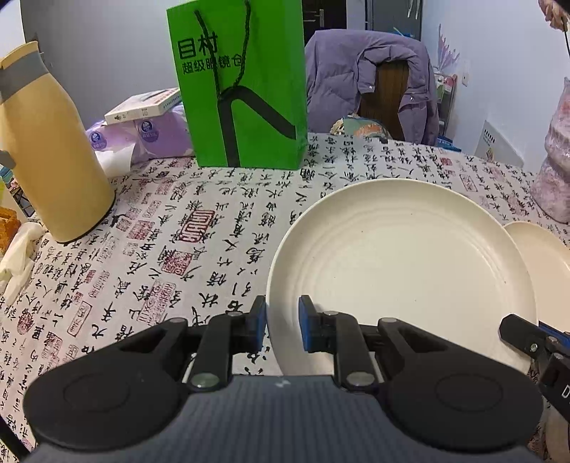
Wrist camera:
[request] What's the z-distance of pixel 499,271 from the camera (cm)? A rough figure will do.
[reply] 16
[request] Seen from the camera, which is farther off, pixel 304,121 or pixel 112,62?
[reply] pixel 112,62
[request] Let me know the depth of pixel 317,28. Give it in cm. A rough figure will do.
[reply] 340
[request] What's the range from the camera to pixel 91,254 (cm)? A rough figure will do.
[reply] 31
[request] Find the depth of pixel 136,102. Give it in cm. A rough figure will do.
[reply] 40
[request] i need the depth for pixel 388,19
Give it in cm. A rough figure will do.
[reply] 184
